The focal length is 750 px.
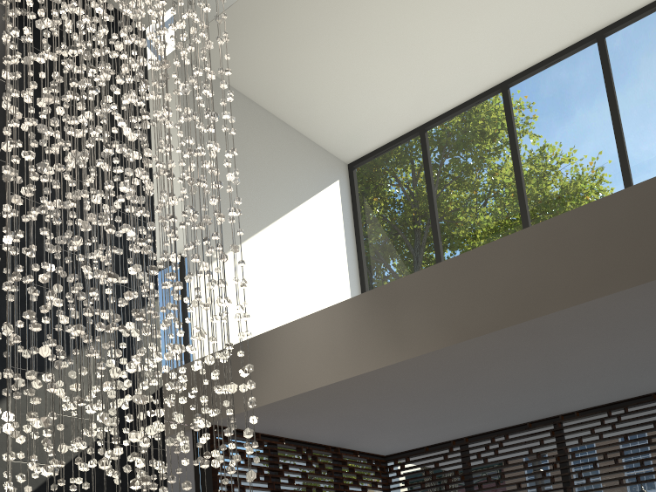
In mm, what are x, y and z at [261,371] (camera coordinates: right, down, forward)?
(-450, 822, 5035)

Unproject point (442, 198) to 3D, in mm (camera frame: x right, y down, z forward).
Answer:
(1082, -420, 7472)

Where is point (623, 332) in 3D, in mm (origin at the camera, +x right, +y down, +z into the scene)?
(1660, 477, 4253)

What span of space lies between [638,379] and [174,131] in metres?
3.94

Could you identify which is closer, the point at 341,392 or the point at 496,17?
the point at 341,392

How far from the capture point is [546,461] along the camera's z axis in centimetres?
594

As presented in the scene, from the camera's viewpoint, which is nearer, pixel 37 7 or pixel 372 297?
pixel 372 297

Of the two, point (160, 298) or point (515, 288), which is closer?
point (515, 288)

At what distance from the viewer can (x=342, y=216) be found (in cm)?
791

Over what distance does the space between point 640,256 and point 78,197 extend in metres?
2.56

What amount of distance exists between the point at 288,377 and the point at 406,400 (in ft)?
2.87

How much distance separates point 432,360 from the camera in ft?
14.4

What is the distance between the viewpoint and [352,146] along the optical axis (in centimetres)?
808

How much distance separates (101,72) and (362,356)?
6.75 ft

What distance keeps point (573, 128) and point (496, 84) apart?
94cm

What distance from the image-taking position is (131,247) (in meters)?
3.83

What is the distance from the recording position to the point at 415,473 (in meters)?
6.57

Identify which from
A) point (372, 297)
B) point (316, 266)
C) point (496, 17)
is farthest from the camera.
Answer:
point (316, 266)

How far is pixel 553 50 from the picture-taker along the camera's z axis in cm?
714

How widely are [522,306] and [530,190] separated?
310 centimetres

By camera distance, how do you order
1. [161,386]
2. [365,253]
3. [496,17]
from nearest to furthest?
[161,386] → [496,17] → [365,253]

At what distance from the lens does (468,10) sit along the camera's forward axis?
664 centimetres

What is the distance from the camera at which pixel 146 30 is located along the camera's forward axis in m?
6.48
